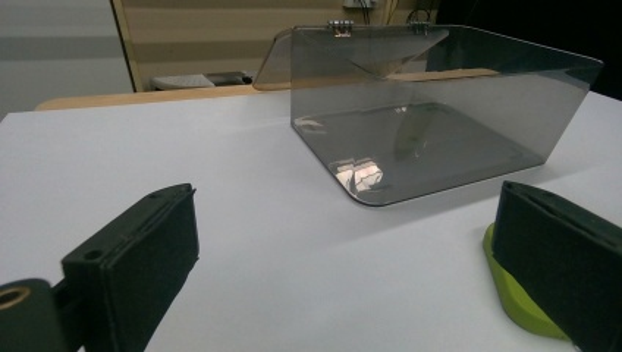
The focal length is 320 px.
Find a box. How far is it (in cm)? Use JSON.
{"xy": [434, 106], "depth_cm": 20.2}
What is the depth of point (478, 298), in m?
0.182
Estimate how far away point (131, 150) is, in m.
0.287
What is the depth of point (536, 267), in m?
0.078
